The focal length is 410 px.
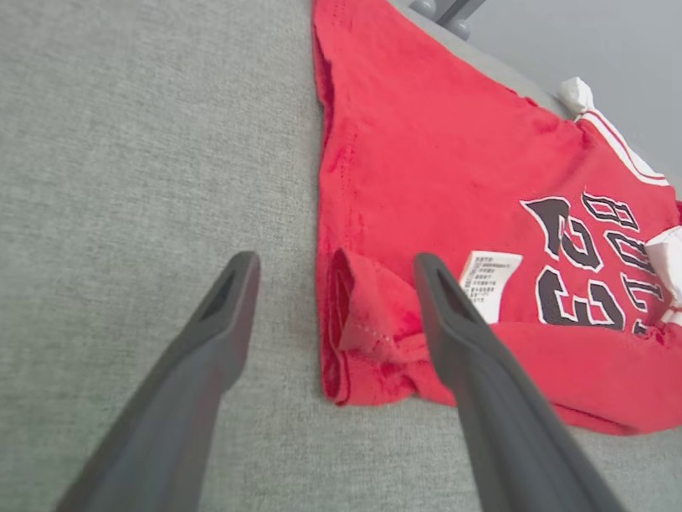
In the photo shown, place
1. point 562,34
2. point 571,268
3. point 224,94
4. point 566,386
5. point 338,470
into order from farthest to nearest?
point 562,34
point 571,268
point 566,386
point 224,94
point 338,470

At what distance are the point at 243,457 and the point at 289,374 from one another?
0.097 ft

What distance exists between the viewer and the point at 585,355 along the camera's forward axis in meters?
0.205

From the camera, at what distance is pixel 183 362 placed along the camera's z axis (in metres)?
0.072

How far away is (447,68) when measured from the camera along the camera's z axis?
0.863ft

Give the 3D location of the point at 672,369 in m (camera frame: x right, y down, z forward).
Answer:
(0.209, 0.072, 0.250)

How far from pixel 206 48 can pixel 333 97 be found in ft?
0.203

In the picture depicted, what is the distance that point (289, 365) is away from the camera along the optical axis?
149mm

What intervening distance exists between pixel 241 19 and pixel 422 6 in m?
0.460

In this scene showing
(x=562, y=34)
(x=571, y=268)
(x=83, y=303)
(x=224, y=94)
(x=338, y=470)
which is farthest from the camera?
(x=562, y=34)

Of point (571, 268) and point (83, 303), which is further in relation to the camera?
point (571, 268)

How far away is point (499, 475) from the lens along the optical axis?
6.0 centimetres

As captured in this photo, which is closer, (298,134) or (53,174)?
(53,174)

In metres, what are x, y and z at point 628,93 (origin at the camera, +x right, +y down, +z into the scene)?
(0.505, -0.284, 0.683)

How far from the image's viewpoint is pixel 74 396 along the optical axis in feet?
0.383

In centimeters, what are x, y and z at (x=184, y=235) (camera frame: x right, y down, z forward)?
(-5.5, -0.7, 14.6)

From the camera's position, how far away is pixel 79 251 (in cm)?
12.8

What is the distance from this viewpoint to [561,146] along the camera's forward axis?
0.312 metres

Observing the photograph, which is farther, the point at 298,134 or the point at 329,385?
the point at 298,134

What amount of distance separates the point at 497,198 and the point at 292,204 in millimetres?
134

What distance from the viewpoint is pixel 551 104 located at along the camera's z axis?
14.14 inches

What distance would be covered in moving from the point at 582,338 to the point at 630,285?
11.4 cm

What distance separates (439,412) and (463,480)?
0.028 metres
